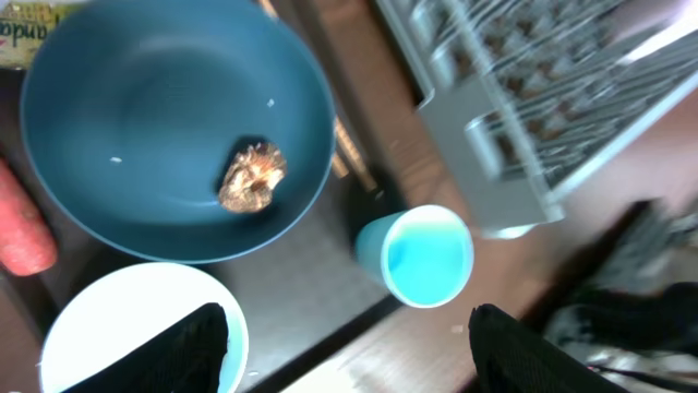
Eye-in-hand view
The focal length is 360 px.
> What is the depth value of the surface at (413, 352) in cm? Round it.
35 cm
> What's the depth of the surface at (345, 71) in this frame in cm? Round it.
35 cm
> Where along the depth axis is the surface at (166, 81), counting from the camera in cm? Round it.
28 cm
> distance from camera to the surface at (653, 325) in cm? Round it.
33 cm
